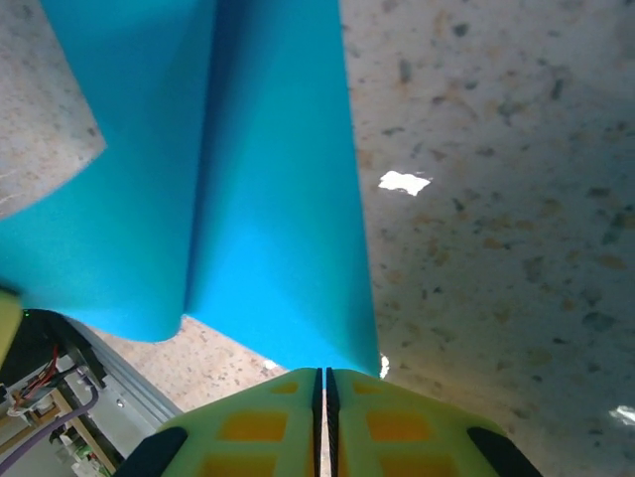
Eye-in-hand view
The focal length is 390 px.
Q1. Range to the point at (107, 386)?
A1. Roughly 39.6 centimetres.

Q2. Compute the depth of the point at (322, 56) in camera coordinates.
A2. Roughly 6.1 centimetres.

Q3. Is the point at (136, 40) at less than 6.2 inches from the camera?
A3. Yes.

